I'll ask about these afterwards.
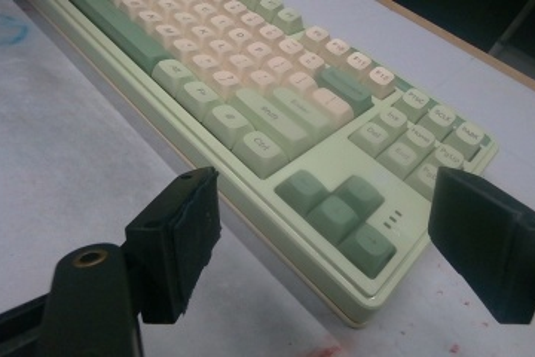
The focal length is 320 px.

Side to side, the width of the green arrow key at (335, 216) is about 1.6 cm.
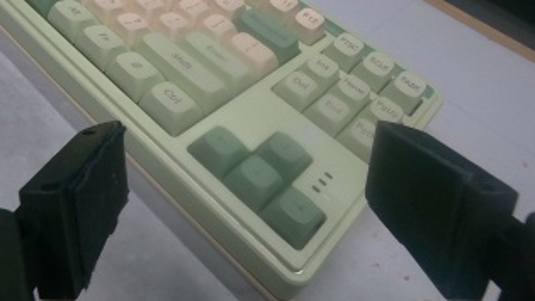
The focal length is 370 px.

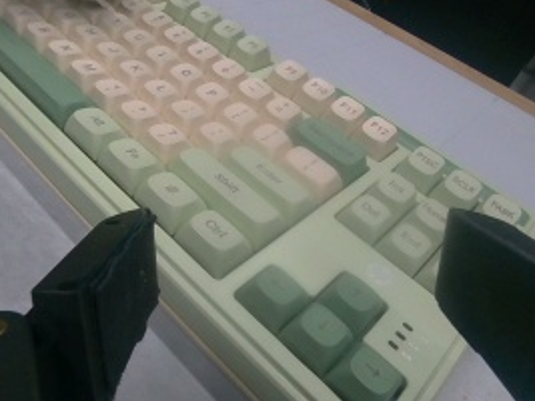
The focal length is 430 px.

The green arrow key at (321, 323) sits 13.2 cm from the camera.
